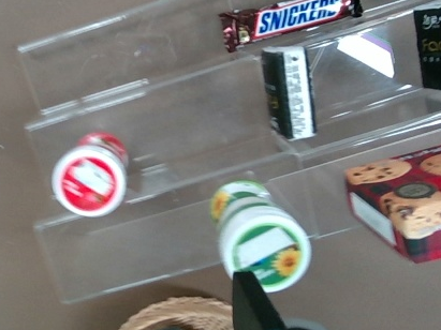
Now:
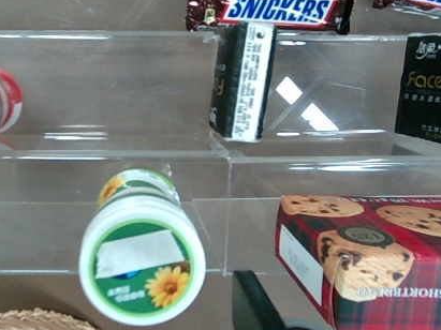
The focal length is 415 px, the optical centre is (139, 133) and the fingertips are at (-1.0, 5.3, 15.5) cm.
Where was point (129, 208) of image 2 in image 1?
[247, 220]
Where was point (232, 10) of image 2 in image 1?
[261, 27]
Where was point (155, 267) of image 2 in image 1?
[275, 252]
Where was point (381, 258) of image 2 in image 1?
[429, 206]
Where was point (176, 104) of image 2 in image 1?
[240, 117]
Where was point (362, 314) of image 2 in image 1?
[426, 245]
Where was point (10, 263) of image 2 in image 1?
[159, 271]
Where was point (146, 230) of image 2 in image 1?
[263, 231]
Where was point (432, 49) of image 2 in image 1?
[435, 21]
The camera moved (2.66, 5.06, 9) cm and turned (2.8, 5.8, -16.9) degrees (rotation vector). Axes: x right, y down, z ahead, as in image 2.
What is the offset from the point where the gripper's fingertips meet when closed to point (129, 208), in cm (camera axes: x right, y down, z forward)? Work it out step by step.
Match in image 1: (247, 220)
Lens distortion: small
With the camera's turn undone = (247, 220) rotated by (-2.8, -5.8, 16.9) degrees = (172, 261)
Shift in y = 261 - 208 = 53 px
Pixels from centre = 261 - 133 = 128 px
Depth = (focal length · move down - pixels from centre · move ahead) / shift = (415 · 5.06 - 128 · 9) / 53 = (2099.9 - 1152) / 53 = 947.9 / 53 = 17.9 cm
Right of the camera = (x - centre x) · depth / focal length = (129 - 139) · 17.9 / 415 = -0.4 cm
Down from the camera = (y - centre y) · depth / focal length = (208 - 133) · 17.9 / 415 = 3.2 cm
Offset = (right, down, depth) - fingertips = (-0.4, 3.2, 17.9) - (-1.0, 5.3, 15.5) = (0.6, -2.1, 2.4) cm
Would closing now pinch that exact spot? no
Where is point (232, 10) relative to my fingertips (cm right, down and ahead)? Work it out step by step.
Match in image 1: (261, 27)
Lens distortion: small
With the camera's turn undone = (261, 27) rotated by (-2.8, -5.8, 16.9) degrees = (238, 83)
Shift in y = 83 - 10 = 73 px
Pixels from centre = 83 - 133 = -50 px
Depth = (focal length · move down - pixels from centre · move ahead) / shift = (415 · 5.06 - (-50) · 9) / 73 = (2099.9 - (-450)) / 73 = 2549.9 / 73 = 34.9 cm
Right of the camera = (x - centre x) · depth / focal length = (232 - 139) · 34.9 / 415 = 7.8 cm
Down from the camera = (y - centre y) · depth / focal length = (10 - 133) · 34.9 / 415 = -10.3 cm
Offset = (right, down, depth) - fingertips = (7.8, -10.3, 34.9) - (-1.0, 5.3, 15.5) = (8.8, -15.6, 19.4) cm
Would closing now pinch that exact spot? no
